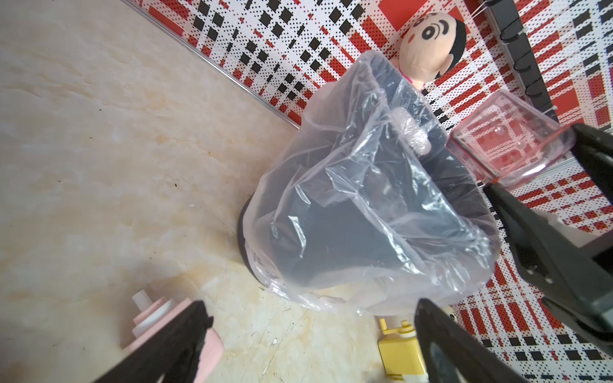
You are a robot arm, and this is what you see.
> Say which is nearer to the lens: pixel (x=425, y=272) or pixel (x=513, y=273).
pixel (x=425, y=272)
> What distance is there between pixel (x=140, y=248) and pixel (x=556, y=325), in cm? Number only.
93.2
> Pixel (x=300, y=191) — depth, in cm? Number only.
16.6
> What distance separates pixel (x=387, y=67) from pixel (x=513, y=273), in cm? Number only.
76.5
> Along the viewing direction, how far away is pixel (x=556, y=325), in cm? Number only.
55.7
